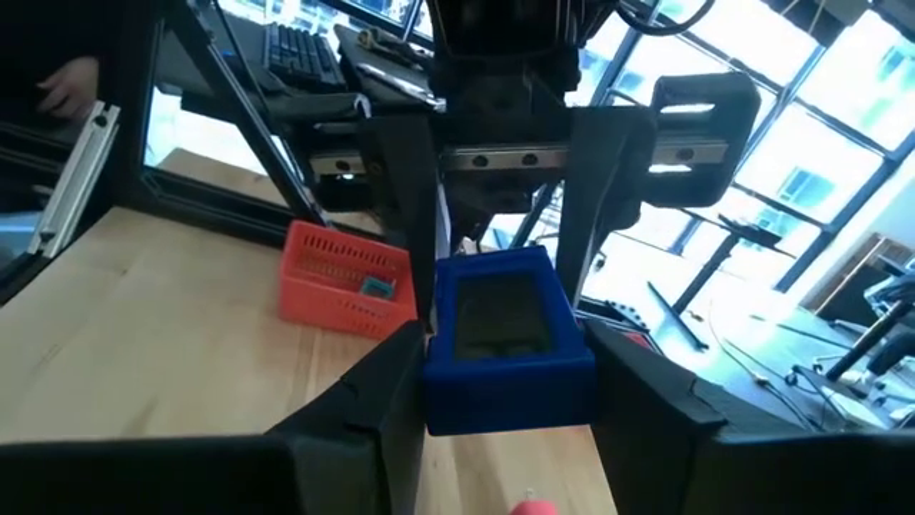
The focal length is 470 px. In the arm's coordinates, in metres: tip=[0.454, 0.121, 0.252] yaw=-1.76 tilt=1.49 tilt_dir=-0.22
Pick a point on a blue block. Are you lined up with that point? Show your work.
Blue block: at (509, 372)
Spot straight below the gripper: (511, 335)
Offset right in the image: about -0.004 m
Offset up in the image: about -0.019 m
Image right, in the arm's axes = (cos(yaw), sin(yaw)) = (cos(-1.76), sin(-1.76)) = (-0.188, -0.982)
Image up, in the arm's axes = (-sin(yaw), cos(yaw)) = (0.982, -0.188)
Move = offset right * image right + offset up * image up = -0.004 * (-0.188, -0.982) + (-0.019) * (0.982, -0.188) = (-0.018, 0.007) m
Target = tip + move = (0.454, 0.121) + (-0.018, 0.007) = (0.436, 0.128) m
Length of the move = sqrt((-0.018)^2 + 0.007^2) = 0.019 m
Lined up (within 0.02 m)? 0.019 < 0.02, so yes
